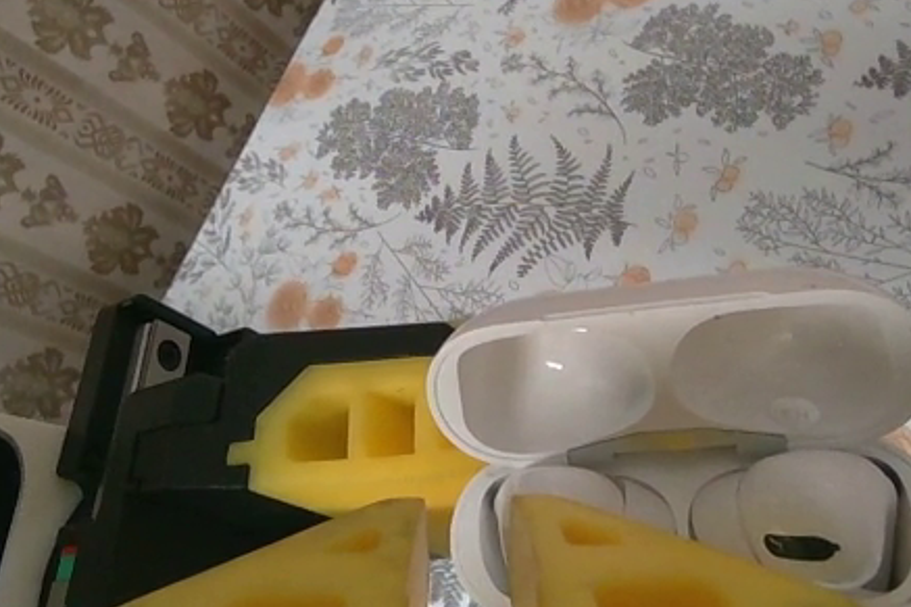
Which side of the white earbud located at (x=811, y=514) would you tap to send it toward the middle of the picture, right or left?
right
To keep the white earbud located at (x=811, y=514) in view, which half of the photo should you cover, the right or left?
left
